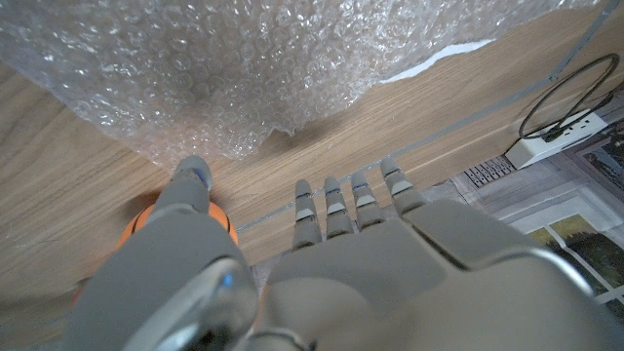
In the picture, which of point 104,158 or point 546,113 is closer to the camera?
point 104,158

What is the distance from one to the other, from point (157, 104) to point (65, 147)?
79 mm

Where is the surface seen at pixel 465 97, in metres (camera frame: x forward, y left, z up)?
(0.280, -0.204, 0.100)

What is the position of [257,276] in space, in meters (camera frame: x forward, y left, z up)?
(0.645, 0.147, -0.260)

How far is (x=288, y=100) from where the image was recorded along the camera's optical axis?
0.189 metres

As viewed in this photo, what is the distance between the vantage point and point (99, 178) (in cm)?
20.0

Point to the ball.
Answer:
[142,220]

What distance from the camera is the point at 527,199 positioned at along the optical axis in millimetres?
468

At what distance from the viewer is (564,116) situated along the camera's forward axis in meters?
0.439

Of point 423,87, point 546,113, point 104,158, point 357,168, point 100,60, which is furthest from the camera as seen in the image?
point 546,113

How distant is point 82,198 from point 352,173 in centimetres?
32.5

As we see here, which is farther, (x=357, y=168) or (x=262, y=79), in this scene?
(x=357, y=168)

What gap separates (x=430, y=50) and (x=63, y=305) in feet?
2.386

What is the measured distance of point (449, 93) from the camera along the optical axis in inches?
10.31

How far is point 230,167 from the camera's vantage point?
9.63 inches

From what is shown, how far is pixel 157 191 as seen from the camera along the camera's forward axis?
9.45 inches

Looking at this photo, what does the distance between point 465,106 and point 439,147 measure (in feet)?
0.294

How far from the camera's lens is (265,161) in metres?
0.254
